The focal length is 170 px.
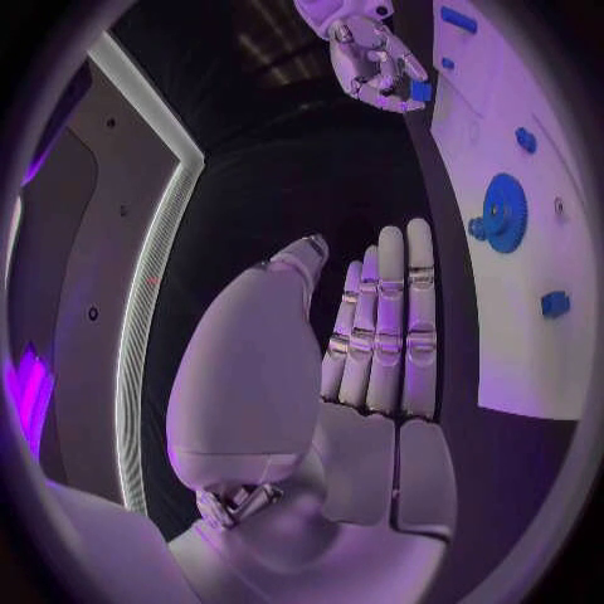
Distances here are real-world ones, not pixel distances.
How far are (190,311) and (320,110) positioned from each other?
4.561 ft

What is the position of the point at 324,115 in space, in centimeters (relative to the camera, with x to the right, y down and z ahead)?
(13.8, -109.5, 96.2)

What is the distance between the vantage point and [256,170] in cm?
100.4

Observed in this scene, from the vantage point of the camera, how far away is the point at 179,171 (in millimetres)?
1117

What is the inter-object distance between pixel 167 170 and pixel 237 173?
70.0 centimetres

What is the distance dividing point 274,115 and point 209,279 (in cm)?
115.8

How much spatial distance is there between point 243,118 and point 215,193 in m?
0.63

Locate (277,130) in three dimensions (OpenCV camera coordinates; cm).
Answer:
(-21.4, -107.7, 107.2)

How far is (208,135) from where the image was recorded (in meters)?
1.22

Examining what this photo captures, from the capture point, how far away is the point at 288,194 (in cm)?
85.4

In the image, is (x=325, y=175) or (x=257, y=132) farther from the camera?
(x=257, y=132)

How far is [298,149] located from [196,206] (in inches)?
33.28

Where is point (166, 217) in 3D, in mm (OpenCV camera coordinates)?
(-1085, -541, 1023)

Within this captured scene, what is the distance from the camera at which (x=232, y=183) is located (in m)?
1.05

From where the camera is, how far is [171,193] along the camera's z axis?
1.06 m

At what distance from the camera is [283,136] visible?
1.02 m

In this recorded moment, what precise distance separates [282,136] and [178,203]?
3.111 ft

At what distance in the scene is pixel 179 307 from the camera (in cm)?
86.6

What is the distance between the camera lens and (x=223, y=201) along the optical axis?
1.02 m

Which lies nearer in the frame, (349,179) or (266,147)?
(349,179)

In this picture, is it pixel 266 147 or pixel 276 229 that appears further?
pixel 266 147
